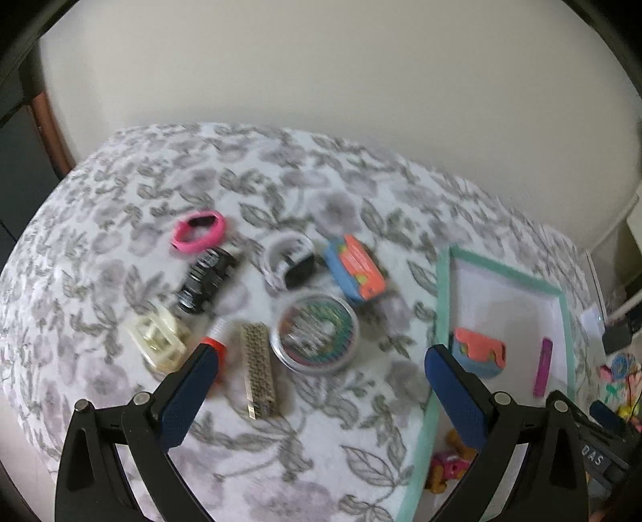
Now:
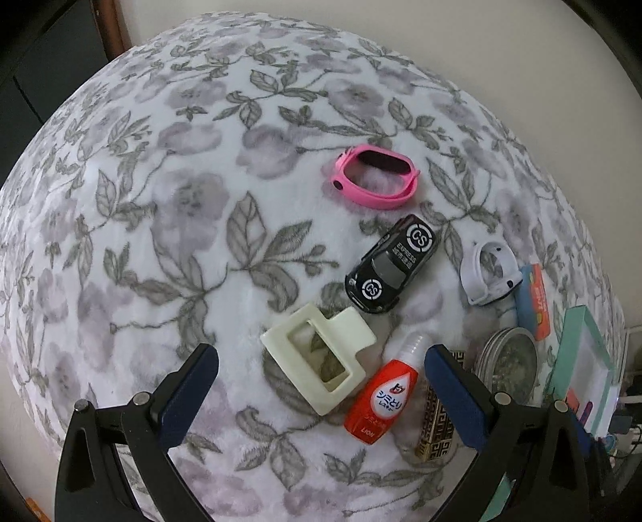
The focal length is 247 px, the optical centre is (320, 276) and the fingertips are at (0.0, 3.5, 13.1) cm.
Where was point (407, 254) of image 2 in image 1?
[200, 271]
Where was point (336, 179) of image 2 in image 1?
[173, 243]
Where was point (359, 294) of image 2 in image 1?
[181, 303]
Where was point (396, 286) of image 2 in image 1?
[199, 292]
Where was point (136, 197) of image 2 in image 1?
[83, 283]
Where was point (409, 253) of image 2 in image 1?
[201, 270]
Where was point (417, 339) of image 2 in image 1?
[221, 323]
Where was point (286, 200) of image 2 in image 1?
[151, 264]
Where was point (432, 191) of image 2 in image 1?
[241, 224]
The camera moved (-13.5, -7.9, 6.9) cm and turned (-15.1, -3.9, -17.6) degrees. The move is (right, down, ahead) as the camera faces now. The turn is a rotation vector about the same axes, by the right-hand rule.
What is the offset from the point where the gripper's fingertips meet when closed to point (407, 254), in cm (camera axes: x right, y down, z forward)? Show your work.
In image 1: (200, 271)
Lens distortion: too large to triangulate
Estimated depth ~ 13.8 cm
Right of the camera ~ 5.1 cm
Down from the camera ~ -1.2 cm
Offset = (right, down, depth) - fingertips = (5.1, -1.2, 13.8) - (0.0, 3.5, 13.1) = (5.1, -4.7, 0.7) cm
Is that point where the fingertips would close? no
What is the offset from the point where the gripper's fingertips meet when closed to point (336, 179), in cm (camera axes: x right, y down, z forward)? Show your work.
In image 1: (173, 243)
Lens distortion: too large to triangulate
Estimated depth ~ 16.2 cm
Right of the camera ~ 1.2 cm
Down from the camera ~ -6.7 cm
Offset = (right, down, depth) - fingertips = (1.2, -6.7, 16.2) - (0.0, 3.5, 13.1) = (1.2, -10.2, 3.1) cm
Is that point where the fingertips would close? no
